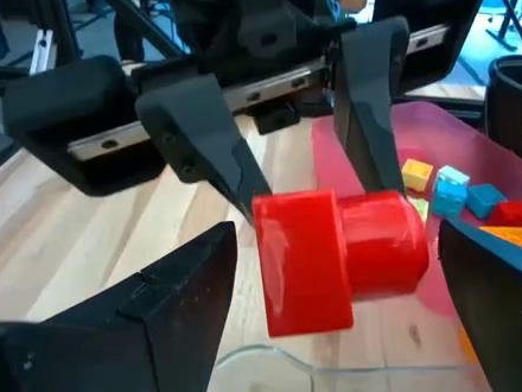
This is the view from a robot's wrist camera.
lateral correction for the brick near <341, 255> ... left 0.4 cm
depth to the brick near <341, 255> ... 8.3 cm
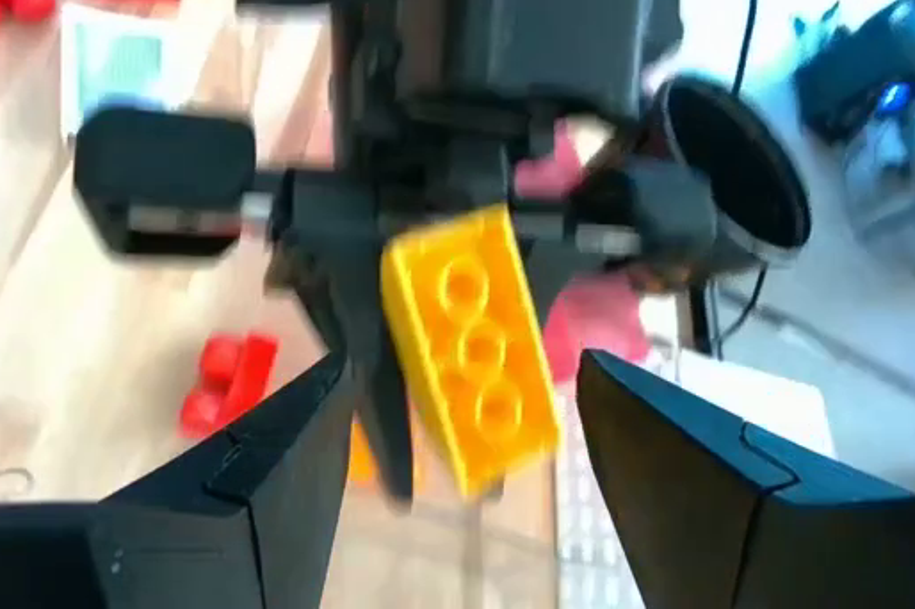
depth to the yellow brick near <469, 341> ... 13.8 cm
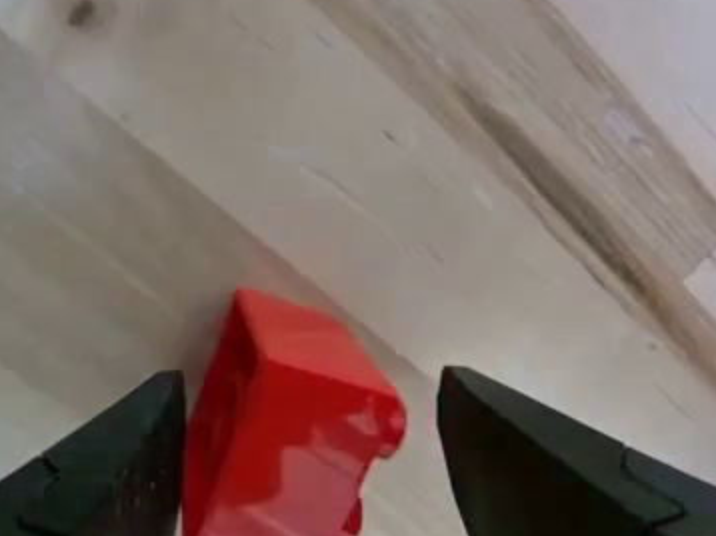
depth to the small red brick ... 8.3 cm
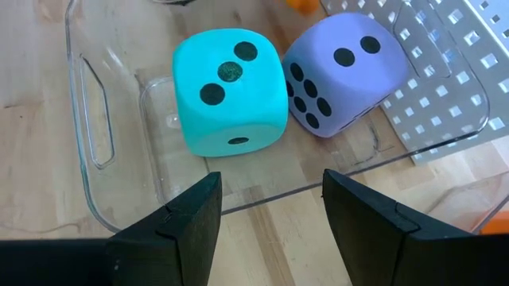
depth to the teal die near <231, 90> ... 18.1 cm
